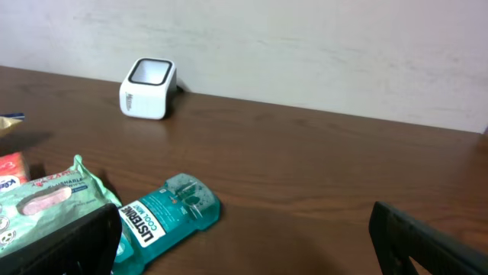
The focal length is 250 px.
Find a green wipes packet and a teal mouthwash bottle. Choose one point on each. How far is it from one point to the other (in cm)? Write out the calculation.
Green wipes packet: pixel (48, 202), depth ≈ 24.8 cm
Teal mouthwash bottle: pixel (178, 210), depth ≈ 26.4 cm
Gap across the image ≈ 12.9 cm
Depth gap = 26.4 − 24.8 = 1.6 cm
Total distance = √(gap across the image² + depth gap²) = √(12.9² + 1.6²) = 13.0 cm
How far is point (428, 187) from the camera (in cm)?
39.7
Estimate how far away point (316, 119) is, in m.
0.57
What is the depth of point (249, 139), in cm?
46.2
